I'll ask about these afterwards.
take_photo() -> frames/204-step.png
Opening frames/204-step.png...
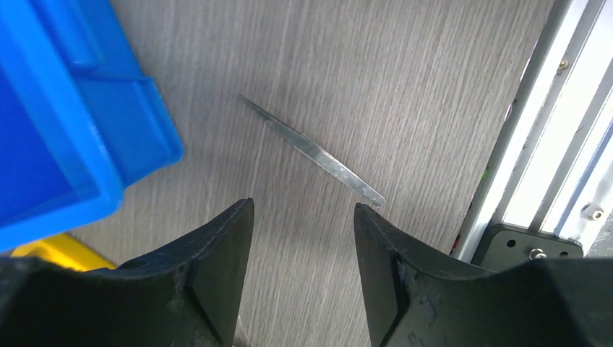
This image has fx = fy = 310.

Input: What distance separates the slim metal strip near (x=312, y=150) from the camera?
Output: 211 millimeters
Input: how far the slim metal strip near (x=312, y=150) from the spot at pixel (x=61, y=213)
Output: 138 millimeters
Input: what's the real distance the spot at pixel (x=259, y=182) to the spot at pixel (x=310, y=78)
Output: 78 millimeters
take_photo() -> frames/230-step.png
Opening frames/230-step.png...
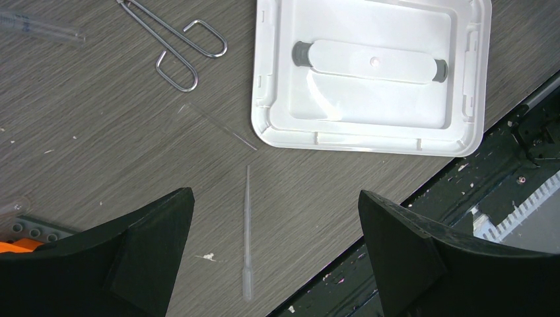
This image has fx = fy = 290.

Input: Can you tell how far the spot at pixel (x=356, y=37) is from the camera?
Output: 341 millimeters
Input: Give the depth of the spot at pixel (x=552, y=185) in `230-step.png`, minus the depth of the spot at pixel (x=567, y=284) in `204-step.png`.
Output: 369 millimeters
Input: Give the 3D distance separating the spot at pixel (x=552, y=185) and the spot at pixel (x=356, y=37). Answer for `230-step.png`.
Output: 353 millimeters
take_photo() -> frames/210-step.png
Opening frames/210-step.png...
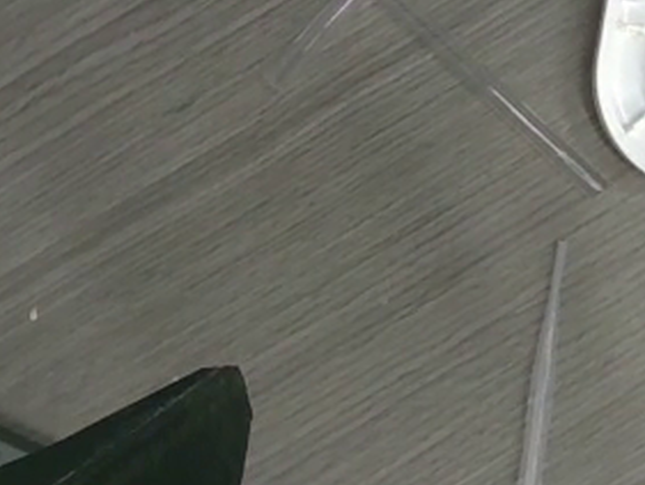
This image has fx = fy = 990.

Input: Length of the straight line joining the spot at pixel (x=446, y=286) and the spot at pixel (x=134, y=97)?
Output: 107 millimeters
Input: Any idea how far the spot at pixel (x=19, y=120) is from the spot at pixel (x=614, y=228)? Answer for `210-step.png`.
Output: 179 millimeters
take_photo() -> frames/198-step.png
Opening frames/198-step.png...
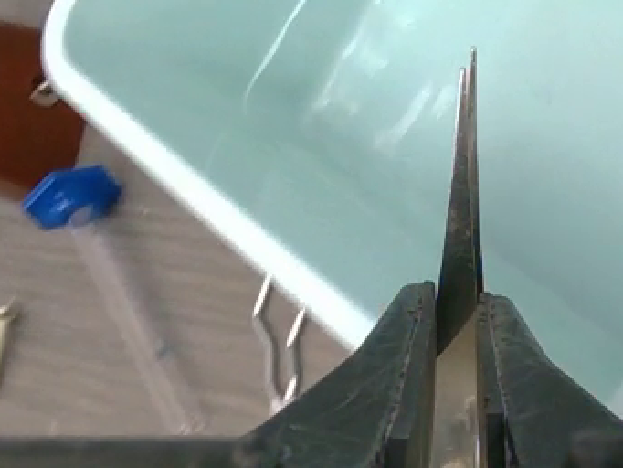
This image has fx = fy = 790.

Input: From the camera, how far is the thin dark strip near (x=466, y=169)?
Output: 147 millimeters
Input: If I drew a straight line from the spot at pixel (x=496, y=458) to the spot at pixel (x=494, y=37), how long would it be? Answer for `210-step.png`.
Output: 131 millimeters
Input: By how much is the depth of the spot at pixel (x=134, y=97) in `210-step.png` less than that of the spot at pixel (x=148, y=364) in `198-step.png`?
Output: 178 millimeters
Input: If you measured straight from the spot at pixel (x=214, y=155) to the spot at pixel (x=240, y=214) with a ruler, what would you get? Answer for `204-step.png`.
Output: 101 millimeters
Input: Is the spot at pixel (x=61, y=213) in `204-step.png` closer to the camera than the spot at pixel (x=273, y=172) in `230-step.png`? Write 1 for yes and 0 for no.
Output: 1
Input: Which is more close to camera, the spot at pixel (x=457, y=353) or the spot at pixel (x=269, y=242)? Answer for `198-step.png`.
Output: The spot at pixel (x=457, y=353)
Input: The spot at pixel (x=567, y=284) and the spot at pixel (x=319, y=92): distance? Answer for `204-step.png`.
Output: 181 millimeters
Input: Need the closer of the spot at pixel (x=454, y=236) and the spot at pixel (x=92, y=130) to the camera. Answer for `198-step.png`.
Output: The spot at pixel (x=454, y=236)
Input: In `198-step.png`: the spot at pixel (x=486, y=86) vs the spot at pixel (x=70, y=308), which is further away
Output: The spot at pixel (x=70, y=308)
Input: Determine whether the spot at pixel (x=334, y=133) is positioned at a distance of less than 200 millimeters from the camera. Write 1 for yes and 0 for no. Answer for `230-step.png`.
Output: 0
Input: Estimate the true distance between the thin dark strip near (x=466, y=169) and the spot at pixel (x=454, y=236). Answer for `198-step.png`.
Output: 13 millimeters
